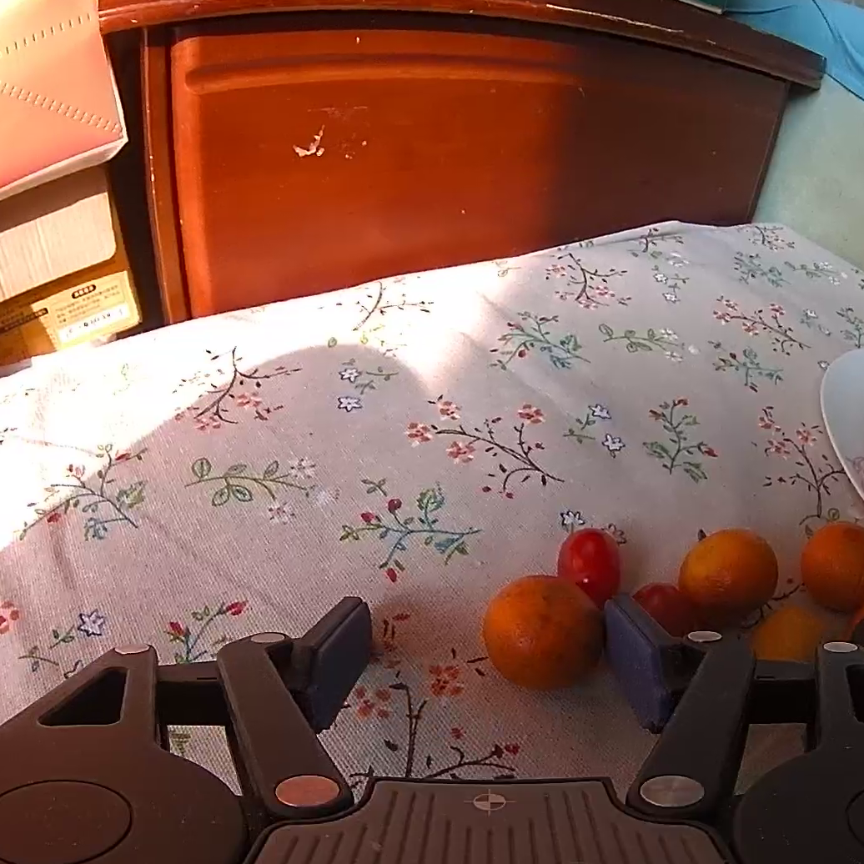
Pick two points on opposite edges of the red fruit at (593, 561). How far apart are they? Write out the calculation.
Actual size ≈ 2.1 cm
Endpoints: (564, 540), (619, 581)
Size in pixels = √((619 − 564)² + (581 − 540)²) = 69 px
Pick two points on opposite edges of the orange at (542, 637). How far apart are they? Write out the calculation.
Actual size ≈ 2.9 cm
Endpoints: (542, 575), (542, 689)
Size in pixels = 689 − 575 = 114 px
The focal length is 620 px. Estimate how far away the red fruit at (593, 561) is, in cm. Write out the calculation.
Depth = focal length × actual size ÷ size in pixels = 620 × 2.1 ÷ 69 = 18.9 cm
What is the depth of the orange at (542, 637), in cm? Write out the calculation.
Depth = focal length × actual size ÷ size in pixels = 620 × 2.9 ÷ 114 = 15.8 cm
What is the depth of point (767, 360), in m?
0.310
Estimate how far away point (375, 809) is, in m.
0.054
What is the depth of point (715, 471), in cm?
23.8
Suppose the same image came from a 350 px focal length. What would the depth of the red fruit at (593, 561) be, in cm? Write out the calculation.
Depth = focal length × actual size ÷ size in pixels = 350 × 2.1 ÷ 69 = 10.7 cm
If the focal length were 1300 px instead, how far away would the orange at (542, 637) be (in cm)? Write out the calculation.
Depth = focal length × actual size ÷ size in pixels = 1300 × 2.9 ÷ 114 = 33.1 cm
